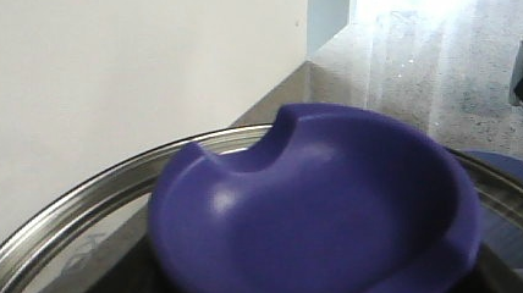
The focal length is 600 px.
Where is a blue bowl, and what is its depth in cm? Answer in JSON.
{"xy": [329, 231], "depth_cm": 11.8}
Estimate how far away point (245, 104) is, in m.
0.681
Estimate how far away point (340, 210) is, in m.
0.122
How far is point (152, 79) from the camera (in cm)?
50.9
